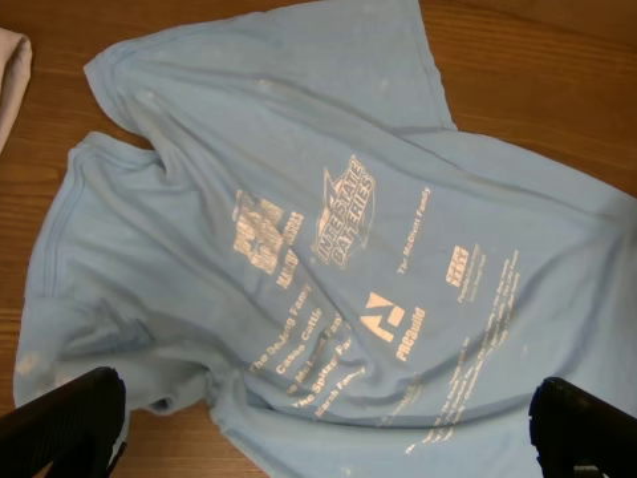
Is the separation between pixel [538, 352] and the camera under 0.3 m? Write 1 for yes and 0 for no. 0
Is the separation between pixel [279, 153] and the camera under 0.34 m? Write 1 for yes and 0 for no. 0
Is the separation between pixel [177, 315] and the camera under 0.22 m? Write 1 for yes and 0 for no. 0
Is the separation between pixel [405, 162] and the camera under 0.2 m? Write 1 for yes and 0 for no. 0
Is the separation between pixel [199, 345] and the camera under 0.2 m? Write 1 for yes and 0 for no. 0
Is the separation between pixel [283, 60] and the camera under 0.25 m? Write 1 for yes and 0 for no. 0
